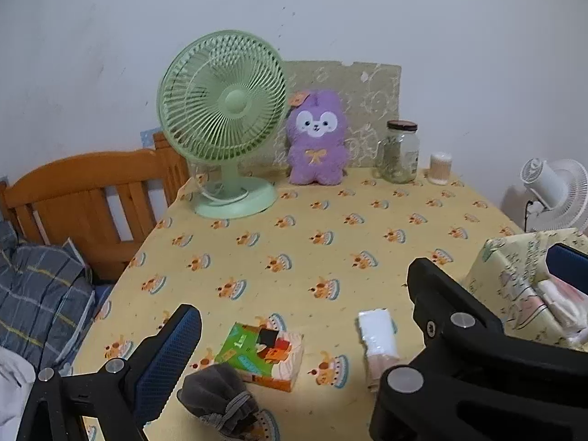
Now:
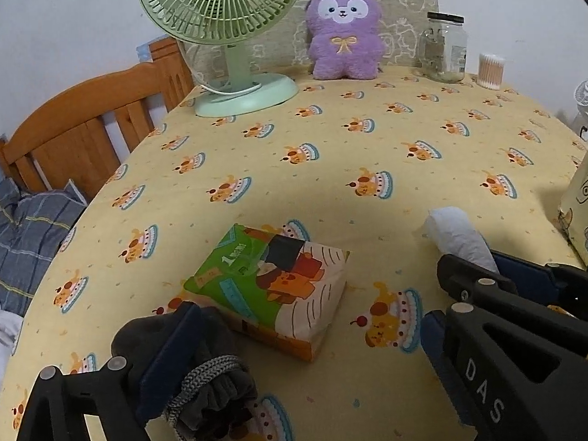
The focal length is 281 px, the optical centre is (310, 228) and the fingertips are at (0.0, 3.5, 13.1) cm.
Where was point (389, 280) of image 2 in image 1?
[330, 350]
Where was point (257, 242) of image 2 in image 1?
[252, 333]
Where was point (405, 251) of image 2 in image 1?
[342, 334]
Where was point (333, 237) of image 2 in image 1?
[299, 325]
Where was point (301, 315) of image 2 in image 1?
[284, 368]
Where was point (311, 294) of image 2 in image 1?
[286, 358]
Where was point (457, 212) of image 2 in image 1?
[375, 312]
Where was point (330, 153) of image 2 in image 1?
[299, 264]
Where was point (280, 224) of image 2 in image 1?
[267, 316]
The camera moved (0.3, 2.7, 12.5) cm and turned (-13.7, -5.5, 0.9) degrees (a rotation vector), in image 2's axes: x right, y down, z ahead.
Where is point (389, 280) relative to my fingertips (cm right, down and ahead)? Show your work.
Same point in image 1: (330, 350)
Lens distortion: small
Corrected for the turn = (330, 350) rotated by (13.7, 5.5, -0.9) degrees = (356, 277)
Parallax in x = 356 - 389 = -33 px
Pixels from centre = 356 - 310 = 46 px
Depth = (focal length · move right - pixels from centre · move ahead) / parallax = (281 · 0.3 - 46 · 12.5) / (-33) = (84.3 - 575) / (-33) = -490.7 / (-33) = 14.9 cm
Right of the camera = (x - centre x) · depth / focal length = (389 - 310) · 14.9 / 281 = 4.2 cm
Down from the camera = (y - centre y) · depth / focal length = (280 - 228) · 14.9 / 281 = 2.8 cm
From the fingertips = (right, down, depth) - fingertips = (4.2, 2.8, 14.9) - (0.0, 3.5, 13.1) = (4.2, -0.7, 1.8) cm
Would the fingertips close on that exact spot? no
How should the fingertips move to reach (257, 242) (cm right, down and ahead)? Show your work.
Same point in image 1: (252, 333)
Lens distortion: too large to triangulate
Depth ≈ 14.7 cm
Right of the camera = (x - centre x) · depth / focal length = (257 - 310) · 14.7 / 281 = -2.8 cm
Down from the camera = (y - centre y) · depth / focal length = (242 - 228) · 14.7 / 281 = 0.7 cm
From the fingertips = (right, down, depth) - fingertips = (-2.8, 0.7, 14.7) - (0.0, 3.5, 13.1) = (-2.8, -2.8, 1.6) cm
Would the fingertips close on that exact spot? no
